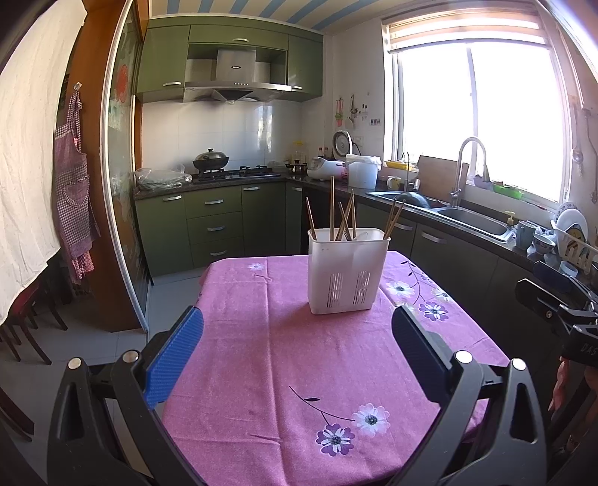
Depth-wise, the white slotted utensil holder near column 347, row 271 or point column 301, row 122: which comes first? The white slotted utensil holder near column 347, row 271.
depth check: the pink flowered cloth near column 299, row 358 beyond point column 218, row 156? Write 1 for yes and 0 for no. 0
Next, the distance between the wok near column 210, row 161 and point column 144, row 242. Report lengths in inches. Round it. 33 inches.
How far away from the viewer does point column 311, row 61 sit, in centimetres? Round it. 174 centimetres.
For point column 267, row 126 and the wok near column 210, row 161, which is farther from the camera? Point column 267, row 126.
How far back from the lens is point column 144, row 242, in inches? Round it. 60 inches.
